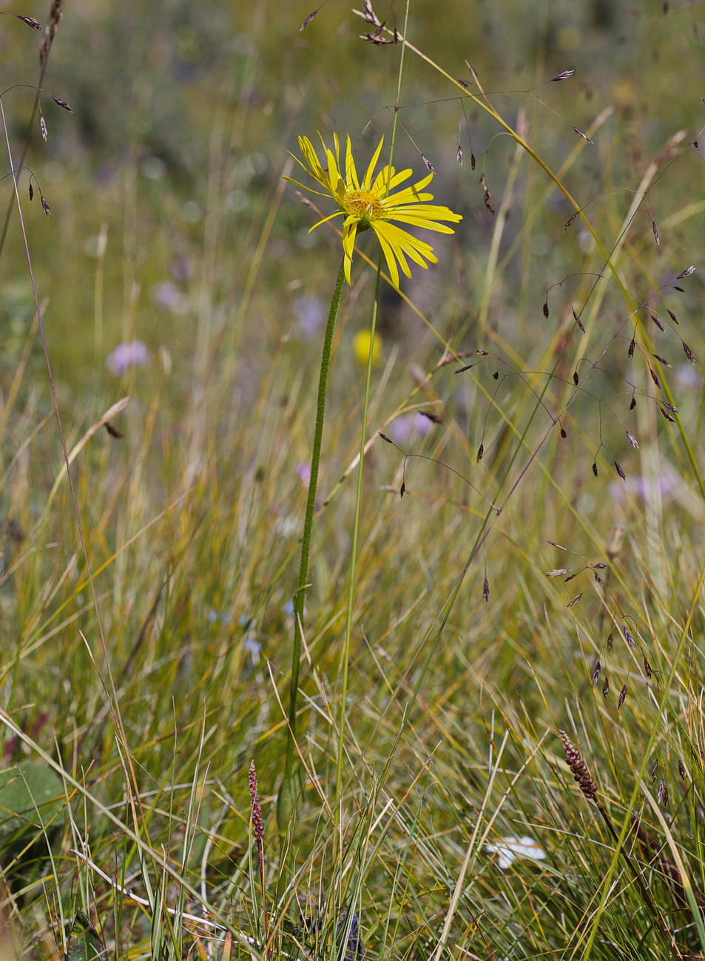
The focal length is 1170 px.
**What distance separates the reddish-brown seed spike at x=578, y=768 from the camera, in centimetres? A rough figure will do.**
36 cm.

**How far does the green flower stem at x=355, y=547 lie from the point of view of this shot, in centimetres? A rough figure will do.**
36 cm.

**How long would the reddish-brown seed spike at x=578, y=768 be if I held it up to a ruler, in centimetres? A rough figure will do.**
2 cm.

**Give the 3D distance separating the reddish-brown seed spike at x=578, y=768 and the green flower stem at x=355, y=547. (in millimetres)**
95 mm.

